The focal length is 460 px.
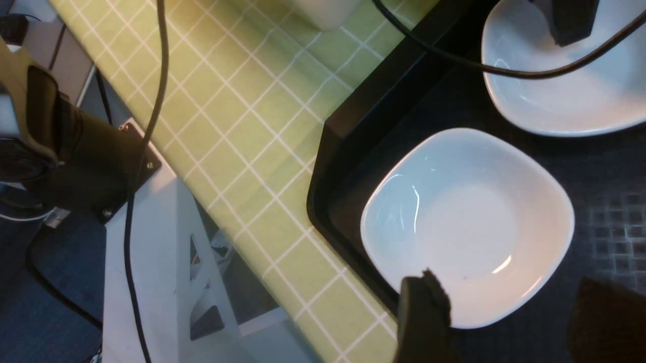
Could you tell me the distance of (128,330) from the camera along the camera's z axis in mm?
524

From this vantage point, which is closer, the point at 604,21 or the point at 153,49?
the point at 604,21

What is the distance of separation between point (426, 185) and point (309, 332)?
15.1 centimetres

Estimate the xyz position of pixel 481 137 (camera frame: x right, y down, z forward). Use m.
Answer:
(0.113, -0.035, 0.323)

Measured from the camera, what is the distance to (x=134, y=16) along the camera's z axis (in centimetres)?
55.6

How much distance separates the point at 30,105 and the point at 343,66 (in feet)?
0.897

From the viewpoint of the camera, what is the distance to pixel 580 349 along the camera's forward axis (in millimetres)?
114

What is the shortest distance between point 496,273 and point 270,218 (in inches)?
7.70

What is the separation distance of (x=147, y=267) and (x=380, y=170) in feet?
0.982

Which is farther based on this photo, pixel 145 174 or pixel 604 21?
pixel 145 174

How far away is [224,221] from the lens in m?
0.431

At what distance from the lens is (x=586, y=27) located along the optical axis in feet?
1.035

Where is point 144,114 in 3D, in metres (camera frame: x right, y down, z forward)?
(-0.197, -0.082, 0.510)

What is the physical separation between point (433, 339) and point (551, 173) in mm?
279

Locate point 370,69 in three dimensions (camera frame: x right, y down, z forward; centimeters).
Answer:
(4.3, -10.5, 40.5)

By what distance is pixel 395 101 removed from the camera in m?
0.361

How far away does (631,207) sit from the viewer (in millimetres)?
300

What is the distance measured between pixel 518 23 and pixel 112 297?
1.613 feet

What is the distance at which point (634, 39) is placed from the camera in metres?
0.315

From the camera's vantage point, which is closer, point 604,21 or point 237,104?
point 604,21

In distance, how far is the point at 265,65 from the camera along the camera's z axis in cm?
45.6
